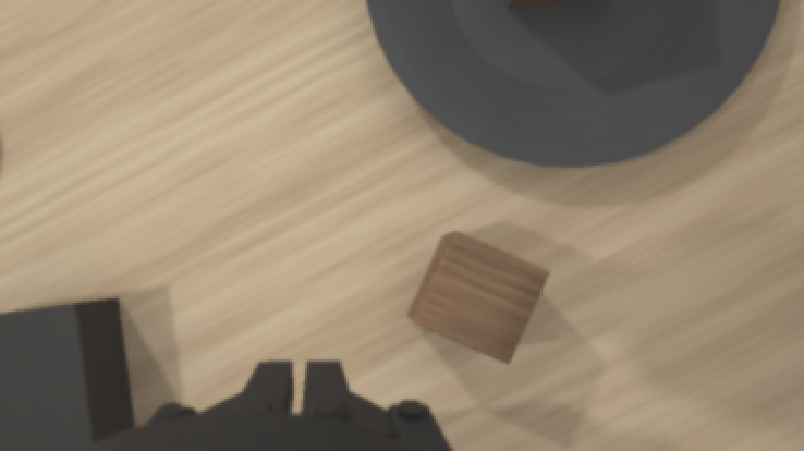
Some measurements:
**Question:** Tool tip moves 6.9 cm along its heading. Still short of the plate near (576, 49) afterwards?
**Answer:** Yes.

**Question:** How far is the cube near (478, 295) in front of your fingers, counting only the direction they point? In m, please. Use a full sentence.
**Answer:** Ignoring sideways offset, the cube near (478, 295) is ahead of the fingertips along the gripper's axis by 0.100 m.

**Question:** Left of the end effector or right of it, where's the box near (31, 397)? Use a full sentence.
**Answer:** To bring the tool in line with the box near (31, 397), nudge it left.

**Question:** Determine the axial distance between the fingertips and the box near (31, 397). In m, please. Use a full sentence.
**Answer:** The approach depth from the fingertips to the box near (31, 397) is about 0.091 m.

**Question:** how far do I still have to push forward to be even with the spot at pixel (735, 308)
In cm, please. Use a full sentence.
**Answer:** Along the tool axis, the spot at pixel (735, 308) sits beyond the tool tip by 13.1 cm.

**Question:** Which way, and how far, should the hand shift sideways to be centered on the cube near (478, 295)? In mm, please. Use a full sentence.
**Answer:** The side offset from the fingertips to the cube near (478, 295) works out to 64 mm to the right.

